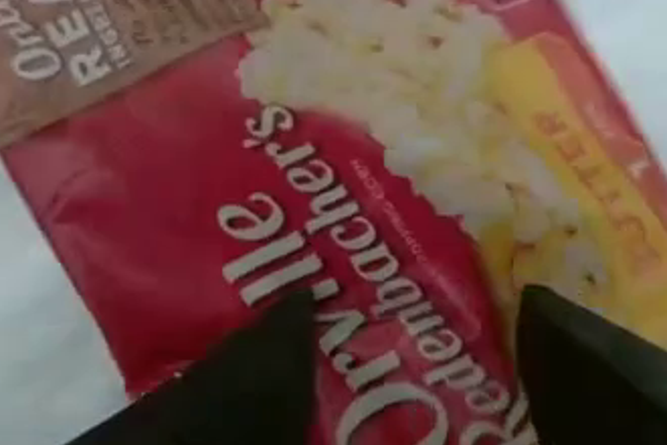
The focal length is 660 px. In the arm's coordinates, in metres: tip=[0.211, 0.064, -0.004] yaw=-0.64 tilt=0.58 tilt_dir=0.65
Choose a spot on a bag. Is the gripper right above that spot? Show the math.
Bag: pixel (401, 389)
Where the gripper would land: (417, 327)
Error right in the picture ≈ -0.004 m
Error up in the picture ≈ -0.009 m
Picture right, in the arm's axes = (cos(yaw), sin(yaw)) = (cos(-0.64), sin(-0.64)) = (0.802, -0.597)
Picture up, in the arm's axes = (-sin(yaw), cos(yaw)) = (0.597, 0.802)
Move = error right × picture right + error up × picture up = -0.004 × (0.802, -0.597) + (-0.009) × (0.597, 0.802) = (-0.009, -0.005) m
Goal = tip + move = (0.211, 0.064) + (-0.009, -0.005) = (0.202, 0.059) m
Distance to move = √((-0.009)² + (-0.005)²) = 0.010 m
Lined up (within 0.02 m)? 0.010 < 0.02, so yes
